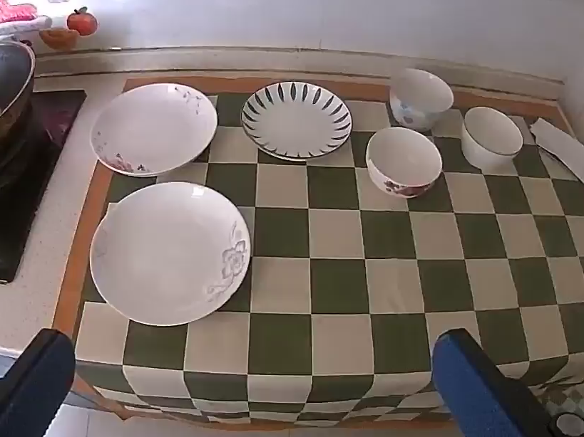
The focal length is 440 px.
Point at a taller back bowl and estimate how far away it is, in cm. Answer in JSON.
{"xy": [420, 98], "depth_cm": 70.7}
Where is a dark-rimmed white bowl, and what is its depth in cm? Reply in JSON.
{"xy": [491, 139], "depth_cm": 65.7}
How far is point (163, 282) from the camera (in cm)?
54.5
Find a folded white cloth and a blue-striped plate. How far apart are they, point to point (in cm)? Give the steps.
Folded white cloth: at (575, 155), depth ≈ 65.0 cm
Blue-striped plate: at (295, 121), depth ≈ 71.2 cm
Difference in the image plane ≈ 53.1 cm
Depth difference = 71.2 − 65.0 = 6.2 cm
Distance = √(difference in the image plane² + depth difference²) = √(53.1² + 6.2²) = 53.5 cm
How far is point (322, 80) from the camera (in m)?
0.77
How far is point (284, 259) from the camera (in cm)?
56.5
